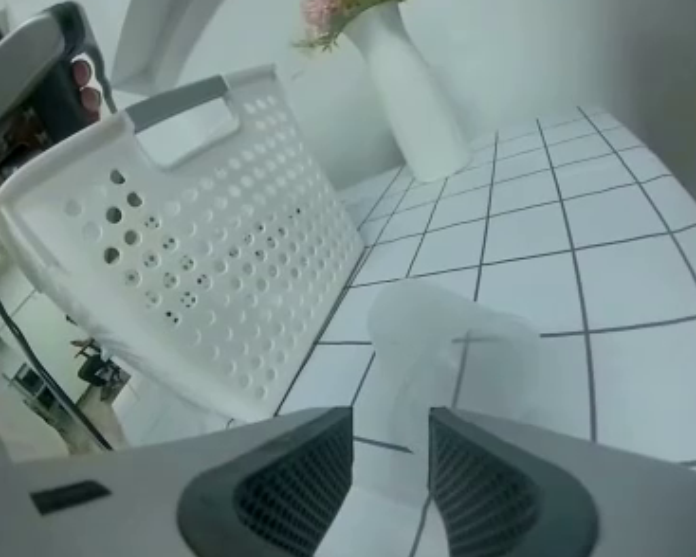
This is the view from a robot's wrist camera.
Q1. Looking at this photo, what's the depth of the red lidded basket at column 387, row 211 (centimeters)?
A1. Red lidded basket not visible.

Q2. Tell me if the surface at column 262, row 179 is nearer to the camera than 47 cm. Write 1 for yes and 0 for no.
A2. 1

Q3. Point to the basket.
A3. column 203, row 264

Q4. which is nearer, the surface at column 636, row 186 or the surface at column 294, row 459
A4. The surface at column 294, row 459.

